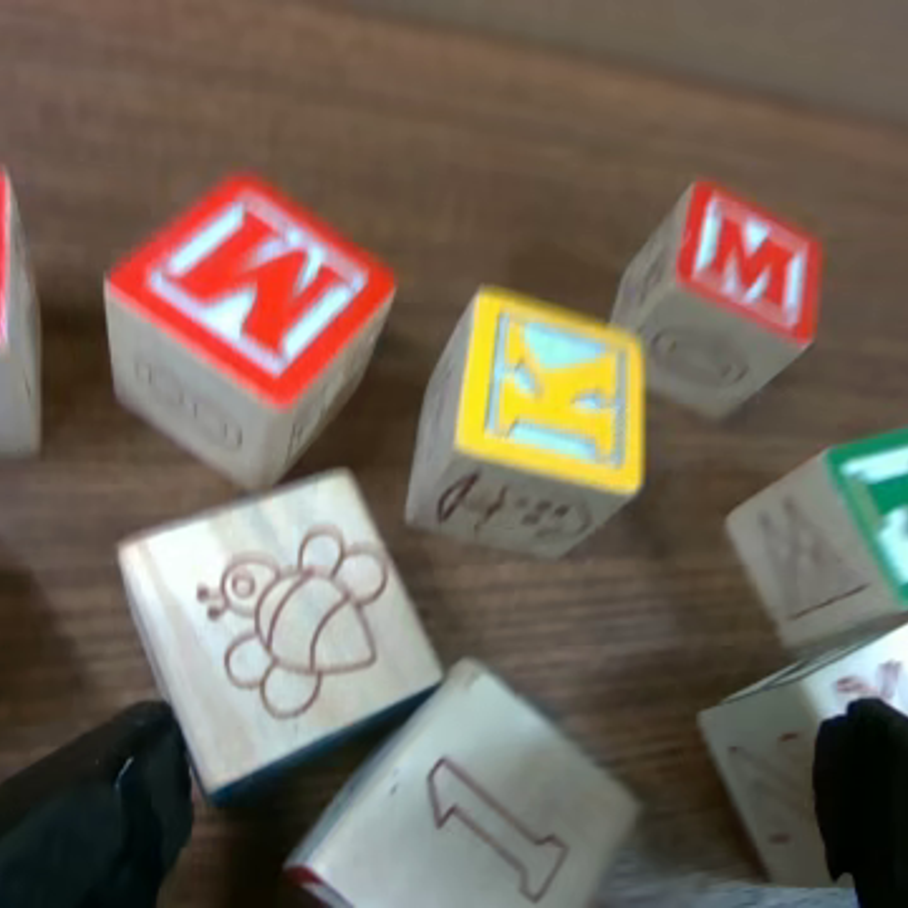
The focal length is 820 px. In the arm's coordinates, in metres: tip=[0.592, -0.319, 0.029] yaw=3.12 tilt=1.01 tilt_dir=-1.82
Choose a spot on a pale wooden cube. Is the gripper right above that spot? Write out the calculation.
Pale wooden cube: at (477, 818)
Where the gripper would land: (481, 759)
Error right in the image ≈ -0.001 m
Error up in the image ≈ -0.007 m
Image right, in the arm's axes = (cos(yaw), sin(yaw)) = (cos(3.12), sin(3.12)) = (-1.000, 0.022)
Image up, in the arm's axes = (-sin(yaw), cos(yaw)) = (-0.022, -1.000)
Move = error right × image right + error up × image up = -0.001 × (-1.000, 0.022) + (-0.007) × (-0.022, -1.000) = (0.001, 0.007) m
Goal = tip + move = (0.592, -0.319) + (0.001, 0.007) = (0.593, -0.312) m
Distance to move = √(0.001² + 0.007²) = 0.007 m
Lined up (within 0.02 m)? 0.007 < 0.02, so yes
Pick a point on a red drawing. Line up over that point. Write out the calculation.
Red drawing: at (303, 641)
Where the gripper would land: (481, 759)
Error right in the image ≈ -0.024 m
Error up in the image ≈ 0.012 m
Image right, in the arm's axes = (cos(yaw), sin(yaw)) = (cos(3.12), sin(3.12)) = (-1.000, 0.022)
Image up, in the arm's axes = (-sin(yaw), cos(yaw)) = (-0.022, -1.000)
Move = error right × image right + error up × image up = -0.024 × (-1.000, 0.022) + 0.012 × (-0.022, -1.000) = (0.024, -0.013) m
Goal = tip + move = (0.592, -0.319) + (0.024, -0.013) = (0.616, -0.332) m
Distance to move = √(0.024² + (-0.013)²) = 0.027 m
Lined up before the move (within 0.02 m)? 0.027 ≥ 0.02, so no
